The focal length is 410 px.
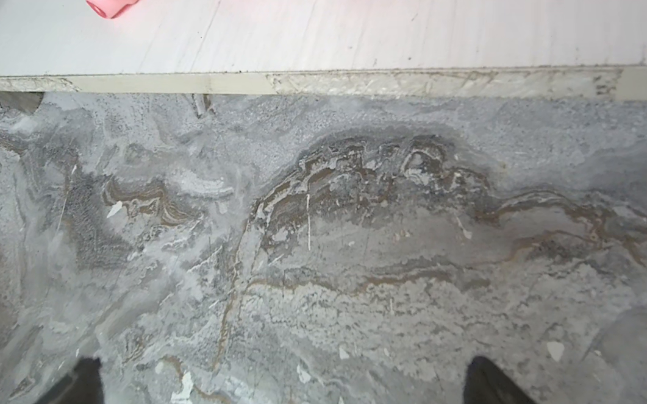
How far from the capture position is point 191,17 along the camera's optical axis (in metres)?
0.20

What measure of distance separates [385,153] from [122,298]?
0.545ft

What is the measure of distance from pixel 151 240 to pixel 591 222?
8.63 inches

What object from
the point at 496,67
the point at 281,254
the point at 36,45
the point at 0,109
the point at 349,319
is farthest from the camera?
the point at 0,109

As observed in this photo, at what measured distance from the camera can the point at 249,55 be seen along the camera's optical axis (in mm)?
176

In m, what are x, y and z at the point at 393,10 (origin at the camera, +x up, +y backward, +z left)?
(0.071, -0.157, -0.027)

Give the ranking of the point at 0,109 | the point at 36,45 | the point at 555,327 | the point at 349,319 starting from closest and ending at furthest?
the point at 555,327, the point at 349,319, the point at 36,45, the point at 0,109

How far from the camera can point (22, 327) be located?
252 millimetres

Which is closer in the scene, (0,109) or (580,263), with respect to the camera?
(580,263)

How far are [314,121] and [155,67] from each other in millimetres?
90

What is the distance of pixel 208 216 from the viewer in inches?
9.20

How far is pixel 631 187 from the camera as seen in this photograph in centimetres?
16.9

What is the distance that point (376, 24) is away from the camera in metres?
0.16

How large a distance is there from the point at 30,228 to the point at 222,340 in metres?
0.19

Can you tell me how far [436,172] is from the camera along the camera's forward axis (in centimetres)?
19.8

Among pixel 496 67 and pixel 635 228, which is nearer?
pixel 496 67

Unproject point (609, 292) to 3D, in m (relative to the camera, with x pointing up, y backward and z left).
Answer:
(-0.028, -0.161, -0.101)

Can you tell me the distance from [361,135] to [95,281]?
180mm

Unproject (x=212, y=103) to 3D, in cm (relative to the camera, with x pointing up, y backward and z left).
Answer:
(6.3, -26.7, 7.7)

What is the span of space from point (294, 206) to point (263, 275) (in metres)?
0.04

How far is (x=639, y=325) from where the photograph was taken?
15.5 centimetres

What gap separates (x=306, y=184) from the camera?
0.718 ft
